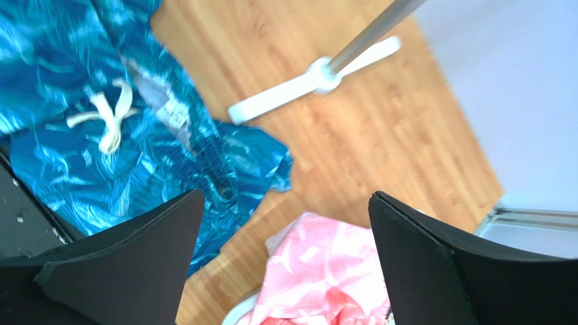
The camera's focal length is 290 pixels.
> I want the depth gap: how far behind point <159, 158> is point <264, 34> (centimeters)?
13.9cm
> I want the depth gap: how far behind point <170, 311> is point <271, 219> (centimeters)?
35.8cm
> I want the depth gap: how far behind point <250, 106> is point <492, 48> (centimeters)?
9.8cm
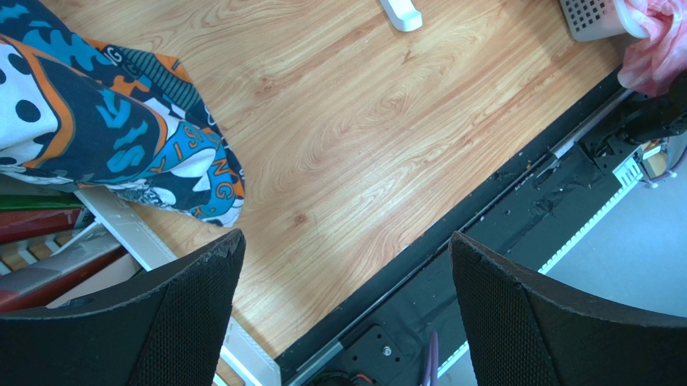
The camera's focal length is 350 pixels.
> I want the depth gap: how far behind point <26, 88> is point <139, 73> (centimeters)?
22.9cm
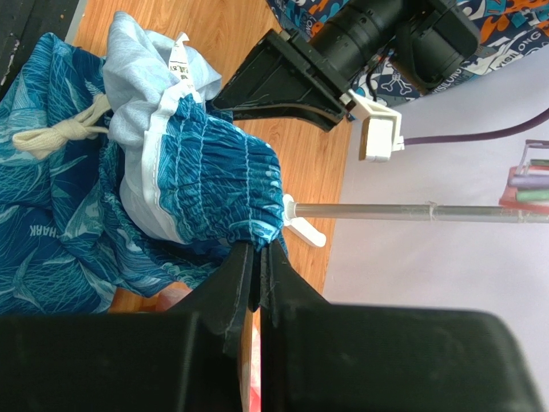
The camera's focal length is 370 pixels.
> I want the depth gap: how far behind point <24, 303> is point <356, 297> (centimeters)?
56.2cm
